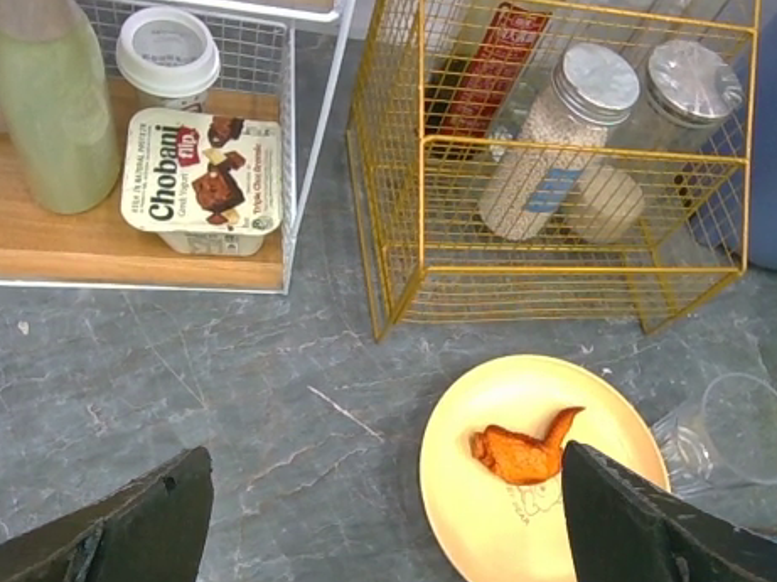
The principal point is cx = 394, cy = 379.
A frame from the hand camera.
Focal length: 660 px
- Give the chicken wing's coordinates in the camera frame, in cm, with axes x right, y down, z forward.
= 9.5, 6.0, 48.4
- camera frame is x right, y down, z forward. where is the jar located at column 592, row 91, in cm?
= 12.6, -18.3, 41.9
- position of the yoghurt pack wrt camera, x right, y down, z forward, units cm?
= -13.7, -14.0, 47.1
